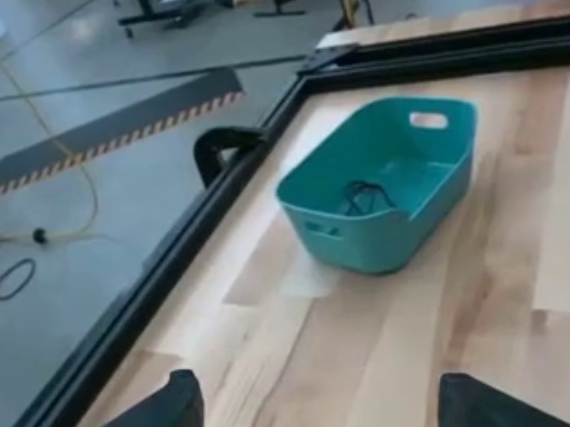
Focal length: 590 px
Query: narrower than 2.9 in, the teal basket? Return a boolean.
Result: False
